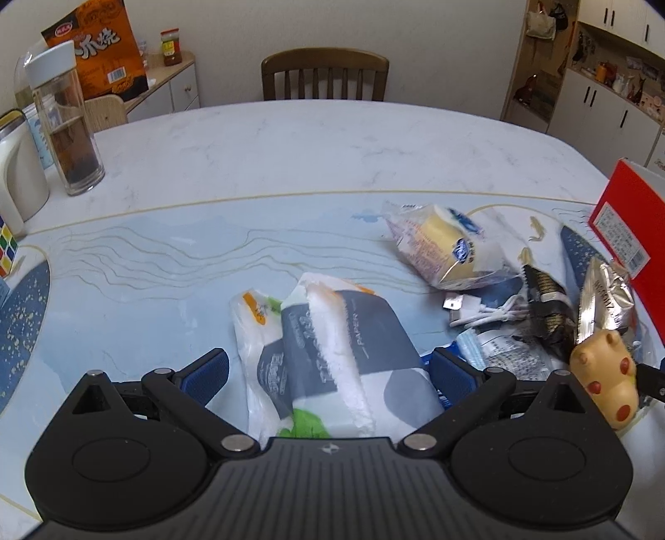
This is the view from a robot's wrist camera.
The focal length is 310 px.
### Find the distance between point (588, 197) and the camera. (in cm)
36.8

### Guess how far point (323, 119) is from the lens. (in cm)
43.4

### Along the viewing direction, how far away is point (197, 457)? (in cm)
5.2

### Point (381, 32) is how far from the camera? (in cm)
85.6

### So how far away from us is point (215, 21) in this picture? (in cm)
74.1

### How far from the camera would you say point (539, 237) is? (in cm)
27.9

### how far is it point (539, 237) to point (197, 457)
(in cm)
35.0

